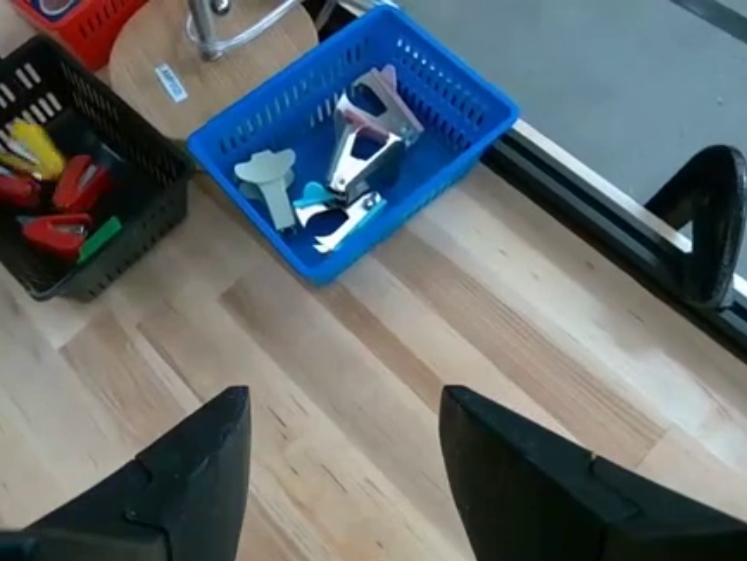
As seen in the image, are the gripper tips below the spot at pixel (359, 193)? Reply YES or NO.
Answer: YES.
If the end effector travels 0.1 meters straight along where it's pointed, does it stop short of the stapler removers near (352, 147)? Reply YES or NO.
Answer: YES.
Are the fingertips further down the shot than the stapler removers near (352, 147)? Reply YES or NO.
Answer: YES.
